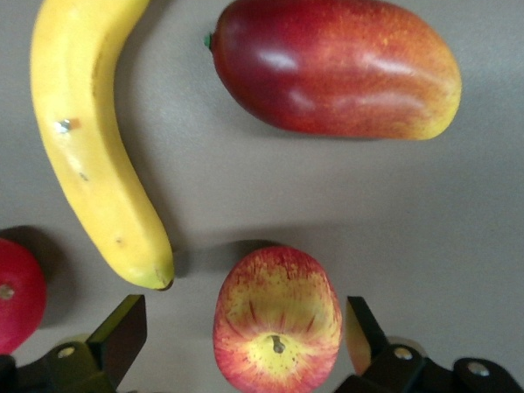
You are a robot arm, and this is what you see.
If you removed whichever of the banana at pixel 94,130 or the apple at pixel 277,319 is further left in the image, which would remain?
a: the banana b: the apple
b
If the gripper were directly over the apple at pixel 277,319 but should be over the banana at pixel 94,130, which way should it shift to correct the error, left or right?
a: left b: right
a
